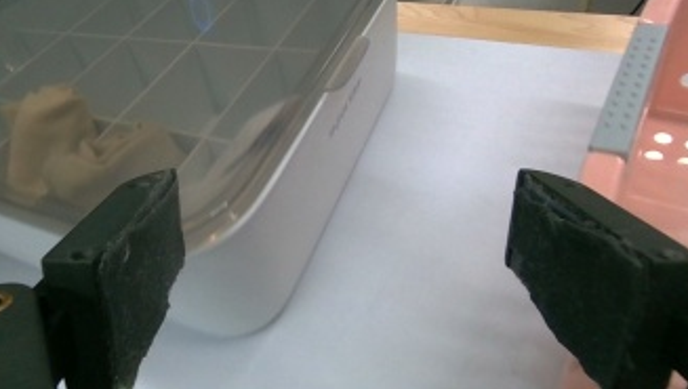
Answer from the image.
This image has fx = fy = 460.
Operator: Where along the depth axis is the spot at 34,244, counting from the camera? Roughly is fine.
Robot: 19 cm
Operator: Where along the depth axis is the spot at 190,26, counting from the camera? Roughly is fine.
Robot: 31 cm
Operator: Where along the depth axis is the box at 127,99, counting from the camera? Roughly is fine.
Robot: 26 cm
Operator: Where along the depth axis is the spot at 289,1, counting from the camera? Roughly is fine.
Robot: 31 cm
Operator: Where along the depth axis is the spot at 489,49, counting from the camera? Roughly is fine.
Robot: 33 cm
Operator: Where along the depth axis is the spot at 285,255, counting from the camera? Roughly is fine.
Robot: 20 cm
